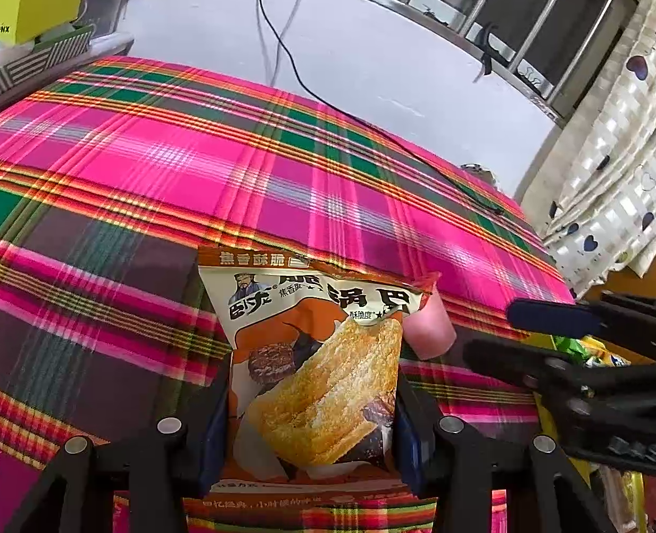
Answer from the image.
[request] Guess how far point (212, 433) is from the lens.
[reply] 2.8 in
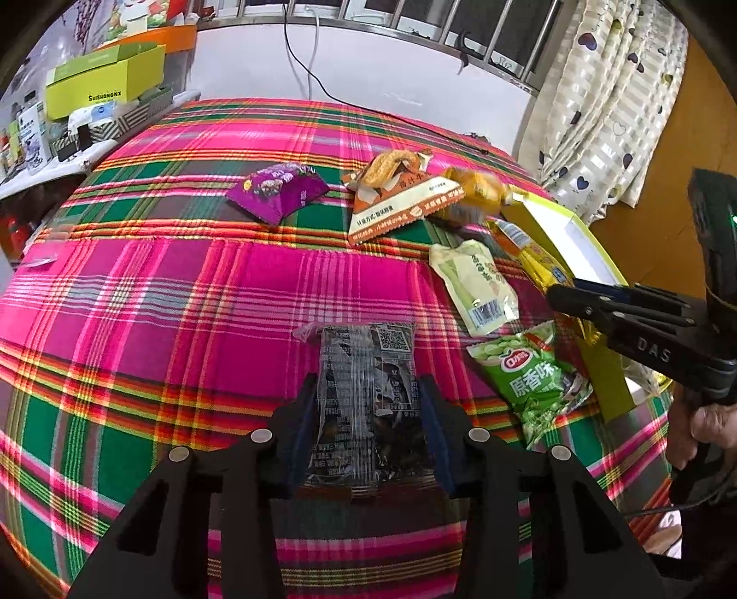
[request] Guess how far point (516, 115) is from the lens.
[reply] 25.4 in
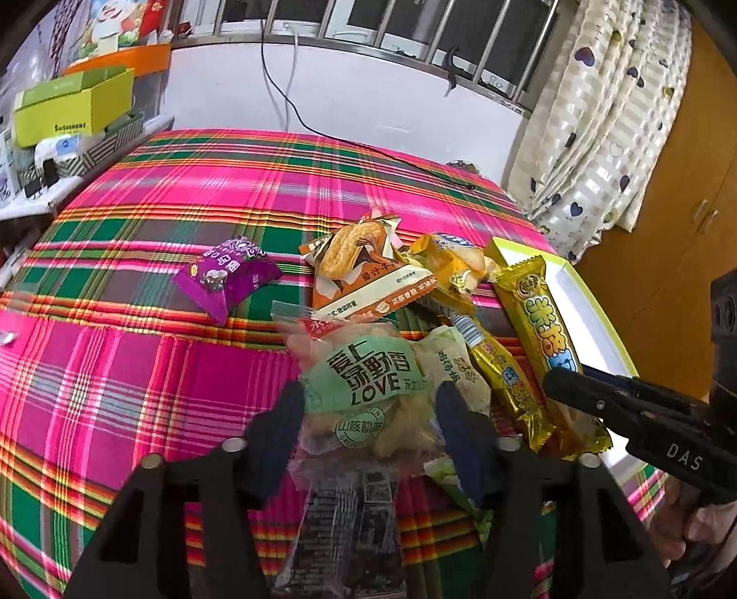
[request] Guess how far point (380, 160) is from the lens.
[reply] 19.1 in
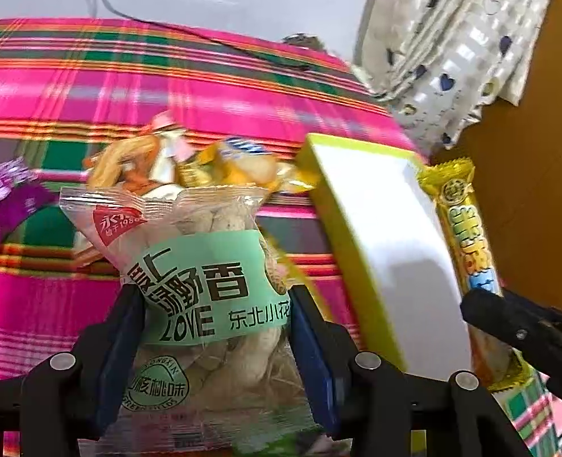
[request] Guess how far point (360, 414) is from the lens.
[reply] 2.7 in
